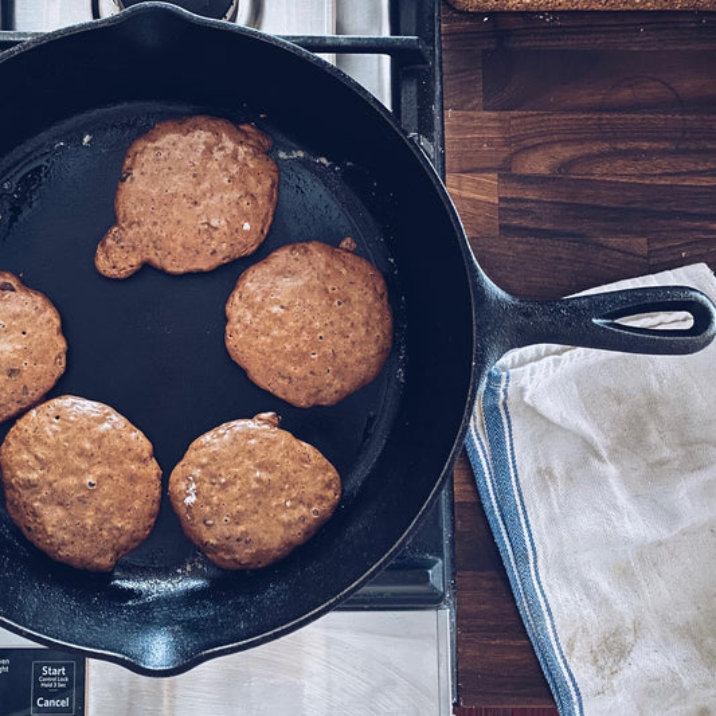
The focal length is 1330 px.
### Is the chocolate pancake seen at 191,198 less than 10 in out from the lens?
Options: No | Yes
No

### Is point 23,242 less than 20 in out from the lens?
Options: Yes | No
No

### Is point 454,4 less than 40 in out from the lens?
Options: Yes | No
Yes

### Is point 135,504 less than 60 in out from the lens?
Options: No | Yes
Yes

### Is point 375,448 less than 70 in out from the lens?
Options: No | Yes
Yes

### Checking: how far is the chocolate pancake seen at 191,198 from point 135,504?
Options: 2.8 in | 6.0 in
6.0 in

